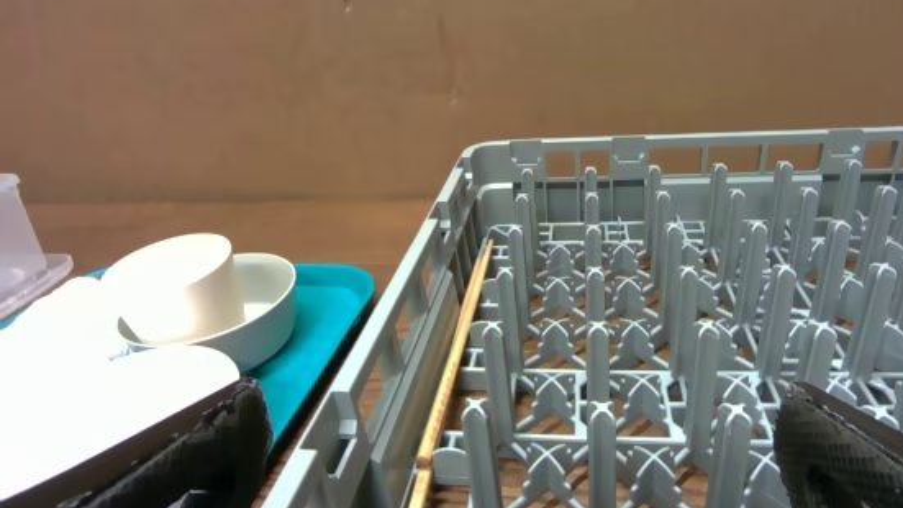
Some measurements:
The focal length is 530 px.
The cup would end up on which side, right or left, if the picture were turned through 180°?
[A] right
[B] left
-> [A]
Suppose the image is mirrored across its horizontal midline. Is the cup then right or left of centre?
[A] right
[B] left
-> [B]
